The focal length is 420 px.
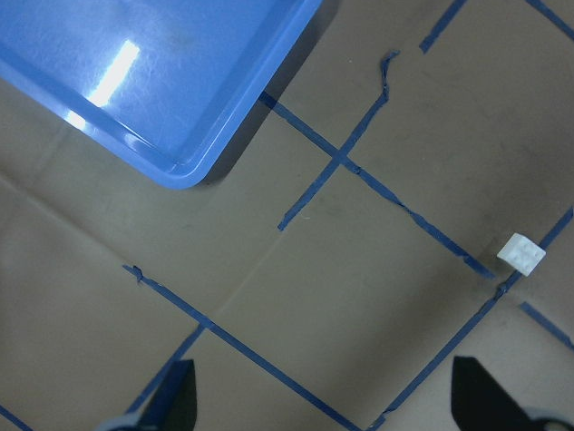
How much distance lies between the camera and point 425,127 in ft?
1.38

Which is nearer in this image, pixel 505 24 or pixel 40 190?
pixel 505 24

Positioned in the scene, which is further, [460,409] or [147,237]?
[147,237]

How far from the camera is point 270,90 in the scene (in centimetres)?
42.2

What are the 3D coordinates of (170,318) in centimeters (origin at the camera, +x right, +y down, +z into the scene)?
(-13.1, 11.6, 47.3)

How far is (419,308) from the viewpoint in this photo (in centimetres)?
45.5

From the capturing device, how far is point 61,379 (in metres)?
0.50

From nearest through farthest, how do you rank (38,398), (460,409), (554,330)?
(460,409), (554,330), (38,398)

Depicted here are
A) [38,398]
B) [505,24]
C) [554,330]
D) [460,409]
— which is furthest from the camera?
[38,398]

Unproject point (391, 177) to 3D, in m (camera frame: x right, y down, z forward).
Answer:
(0.107, -0.039, 0.430)

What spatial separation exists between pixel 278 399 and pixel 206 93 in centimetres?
34.7

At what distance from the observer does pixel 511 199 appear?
1.405ft

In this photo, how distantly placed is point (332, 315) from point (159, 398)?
358mm

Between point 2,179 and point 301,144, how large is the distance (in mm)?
325

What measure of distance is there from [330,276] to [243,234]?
104 mm

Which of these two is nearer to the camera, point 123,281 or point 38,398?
point 123,281

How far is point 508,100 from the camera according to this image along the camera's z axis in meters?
0.41

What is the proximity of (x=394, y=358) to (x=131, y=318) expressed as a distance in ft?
0.98

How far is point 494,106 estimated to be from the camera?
0.41 meters

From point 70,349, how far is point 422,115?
466mm

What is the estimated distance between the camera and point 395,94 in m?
0.41

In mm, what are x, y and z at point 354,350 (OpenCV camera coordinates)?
(75, 150, 468)

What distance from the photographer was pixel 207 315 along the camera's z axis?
0.47 m
